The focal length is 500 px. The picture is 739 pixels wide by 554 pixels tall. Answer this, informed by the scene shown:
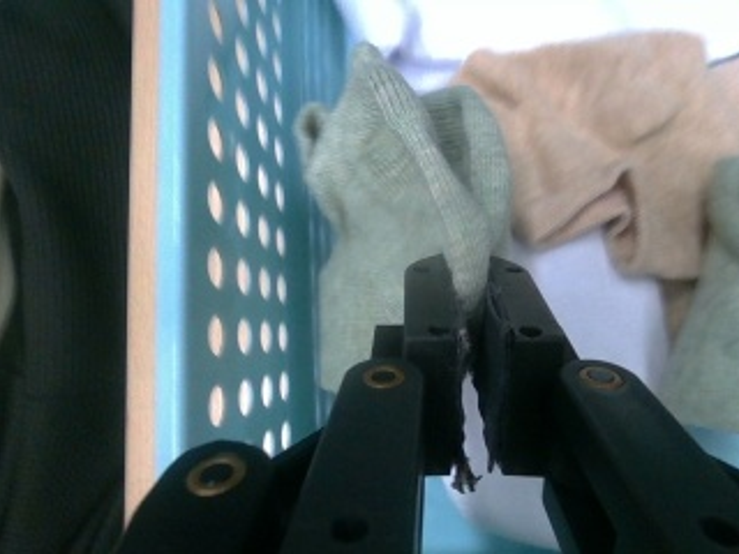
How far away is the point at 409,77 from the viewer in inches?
7.00

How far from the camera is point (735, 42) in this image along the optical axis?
0.567ft

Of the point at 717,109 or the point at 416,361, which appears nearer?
the point at 416,361

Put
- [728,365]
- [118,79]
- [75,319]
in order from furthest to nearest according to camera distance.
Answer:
[118,79], [75,319], [728,365]

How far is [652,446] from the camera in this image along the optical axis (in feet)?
0.185

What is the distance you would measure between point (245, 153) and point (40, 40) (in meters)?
0.151

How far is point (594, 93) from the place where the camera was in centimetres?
16.0

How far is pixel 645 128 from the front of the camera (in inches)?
5.96

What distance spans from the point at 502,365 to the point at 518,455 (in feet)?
0.050

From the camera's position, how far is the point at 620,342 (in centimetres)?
15.0

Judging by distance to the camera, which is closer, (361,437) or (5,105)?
(361,437)

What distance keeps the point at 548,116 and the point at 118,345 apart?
0.184 meters

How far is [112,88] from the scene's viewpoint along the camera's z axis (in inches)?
8.75

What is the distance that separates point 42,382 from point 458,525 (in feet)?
0.533

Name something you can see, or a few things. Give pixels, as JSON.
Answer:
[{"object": "green sock", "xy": [409, 197]}]

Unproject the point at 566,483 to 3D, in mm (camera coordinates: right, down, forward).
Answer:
(29, 31, 72)

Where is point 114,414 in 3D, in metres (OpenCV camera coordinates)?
(-0.102, 0.055, 0.209)

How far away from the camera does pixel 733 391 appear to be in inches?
5.34
